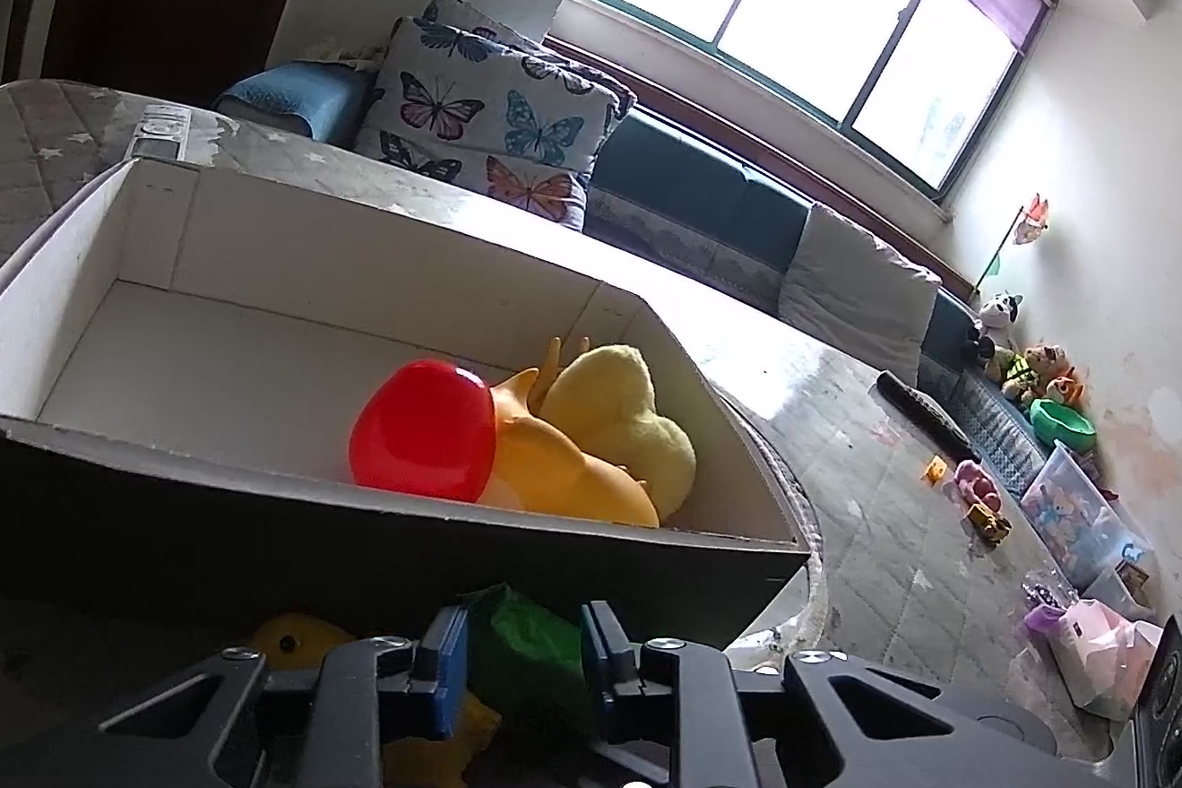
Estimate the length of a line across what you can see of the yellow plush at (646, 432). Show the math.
True span ≈ 7.2 cm
Edges: (567, 364), (695, 474)
Span in pixels = sqrt((695 - 567)^2 + (474 - 364)^2) = 169 px
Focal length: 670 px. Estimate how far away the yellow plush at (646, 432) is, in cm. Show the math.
Depth = focal length * true span / span in pixels = 670 * 7.2 / 169 = 28.5 cm
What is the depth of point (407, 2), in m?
1.601
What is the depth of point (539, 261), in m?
0.328
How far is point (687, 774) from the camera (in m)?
0.068
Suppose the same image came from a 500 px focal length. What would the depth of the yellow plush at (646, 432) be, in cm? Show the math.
Depth = focal length * true span / span in pixels = 500 * 7.2 / 169 = 21.3 cm
